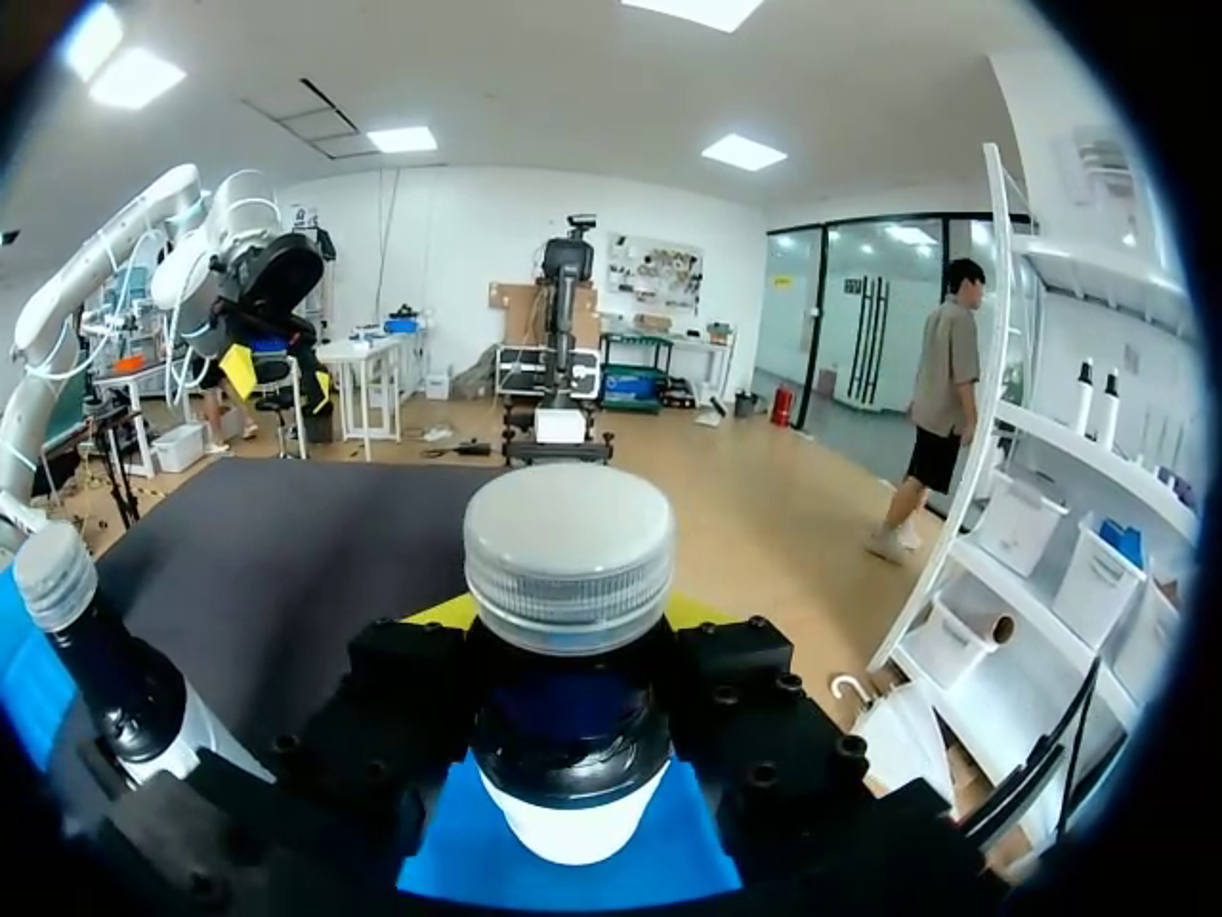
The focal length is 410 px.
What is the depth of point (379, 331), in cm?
249.3
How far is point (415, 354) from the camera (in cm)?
377.6
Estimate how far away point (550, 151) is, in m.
3.19
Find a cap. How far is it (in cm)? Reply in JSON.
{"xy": [569, 543], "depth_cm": 7.4}
